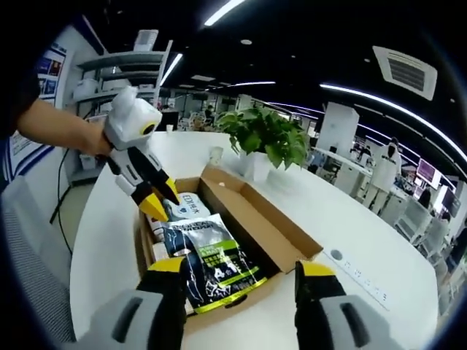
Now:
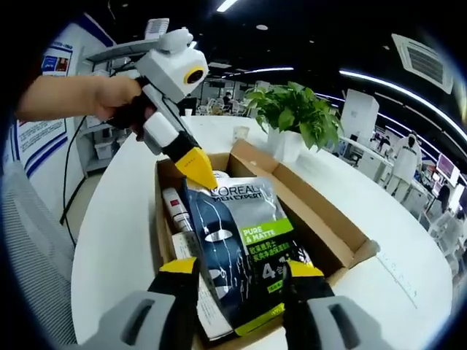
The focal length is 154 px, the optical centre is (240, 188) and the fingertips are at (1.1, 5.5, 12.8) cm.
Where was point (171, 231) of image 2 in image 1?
[152, 241]
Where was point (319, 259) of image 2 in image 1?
[264, 265]
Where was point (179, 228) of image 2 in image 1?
[159, 239]
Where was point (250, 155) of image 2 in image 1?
[219, 178]
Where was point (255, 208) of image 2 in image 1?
[208, 234]
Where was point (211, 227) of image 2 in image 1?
[177, 247]
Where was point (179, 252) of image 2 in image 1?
[158, 256]
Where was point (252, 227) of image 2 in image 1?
[205, 246]
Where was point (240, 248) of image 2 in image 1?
[197, 259]
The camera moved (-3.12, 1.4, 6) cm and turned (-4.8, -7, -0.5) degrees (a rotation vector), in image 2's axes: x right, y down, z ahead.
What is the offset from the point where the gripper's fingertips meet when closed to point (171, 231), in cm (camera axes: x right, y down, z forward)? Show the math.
Same point in image 1: (152, 241)
Lens distortion: too large to triangulate
Depth: about 22.0 cm
Right of the camera: about -11.0 cm
Down from the camera: about 6.8 cm
From the fingertips = (right, down, depth) - fingertips = (-11.0, 6.8, 22.0) - (1.1, 5.5, 12.8) = (-12.1, 1.3, 9.2) cm
Between the fingers? no
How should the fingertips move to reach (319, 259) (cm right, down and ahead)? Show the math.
Same point in image 1: (264, 265)
Lens distortion: too large to triangulate
Depth: about 14.4 cm
Right of the camera: about 9.0 cm
Down from the camera: about 7.9 cm
From the fingertips = (right, down, depth) - fingertips = (9.0, 7.9, 14.4) - (1.1, 5.5, 12.8) = (7.9, 2.4, 1.6) cm
Between the fingers? no
